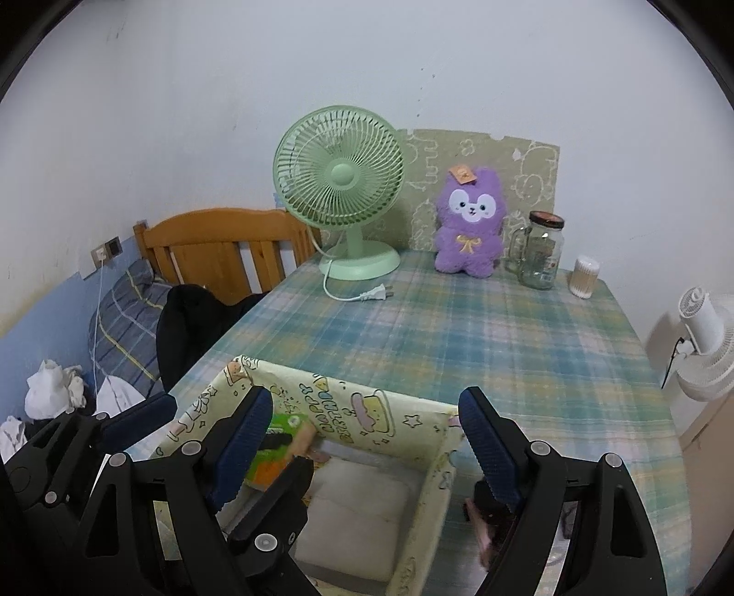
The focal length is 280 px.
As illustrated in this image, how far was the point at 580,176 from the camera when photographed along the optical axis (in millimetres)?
415

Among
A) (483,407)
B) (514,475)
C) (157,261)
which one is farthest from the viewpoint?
(157,261)

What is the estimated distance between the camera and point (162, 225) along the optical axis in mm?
870

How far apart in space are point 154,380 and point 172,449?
2.337ft

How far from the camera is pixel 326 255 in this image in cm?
61.1

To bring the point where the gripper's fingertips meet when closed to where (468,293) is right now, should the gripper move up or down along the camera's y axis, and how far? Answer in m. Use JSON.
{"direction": "up", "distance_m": 0.076}

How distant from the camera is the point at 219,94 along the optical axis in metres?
0.538

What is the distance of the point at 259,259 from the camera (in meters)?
0.801

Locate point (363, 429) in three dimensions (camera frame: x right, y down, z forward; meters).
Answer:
(-0.001, 0.092, 0.217)

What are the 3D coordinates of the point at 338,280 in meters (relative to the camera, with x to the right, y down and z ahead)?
(-0.052, -0.069, 0.552)

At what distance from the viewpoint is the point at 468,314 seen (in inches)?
16.91

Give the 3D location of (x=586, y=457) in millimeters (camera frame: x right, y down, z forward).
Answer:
(237, 151, 203)

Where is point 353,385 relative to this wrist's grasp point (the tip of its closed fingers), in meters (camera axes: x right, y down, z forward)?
(-0.009, 0.015, 0.075)

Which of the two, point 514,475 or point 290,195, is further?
point 290,195

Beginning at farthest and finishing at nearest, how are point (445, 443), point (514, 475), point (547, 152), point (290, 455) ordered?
point (547, 152) > point (290, 455) > point (445, 443) > point (514, 475)

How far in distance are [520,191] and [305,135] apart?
441 millimetres

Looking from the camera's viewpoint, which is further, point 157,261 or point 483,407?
point 157,261

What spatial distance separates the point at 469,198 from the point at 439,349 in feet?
1.004

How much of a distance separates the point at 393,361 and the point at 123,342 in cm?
93.5

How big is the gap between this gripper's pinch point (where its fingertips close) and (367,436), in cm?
11.1

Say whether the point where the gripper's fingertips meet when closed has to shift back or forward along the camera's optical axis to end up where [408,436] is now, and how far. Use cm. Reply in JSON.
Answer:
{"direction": "forward", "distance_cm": 7.4}

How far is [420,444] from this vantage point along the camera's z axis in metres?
0.204

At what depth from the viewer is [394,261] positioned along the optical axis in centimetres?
58.6

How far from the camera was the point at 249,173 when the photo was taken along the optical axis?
0.668m

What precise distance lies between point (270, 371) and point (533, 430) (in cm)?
27.4

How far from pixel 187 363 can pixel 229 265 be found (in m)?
0.353

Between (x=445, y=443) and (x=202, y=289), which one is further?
(x=202, y=289)
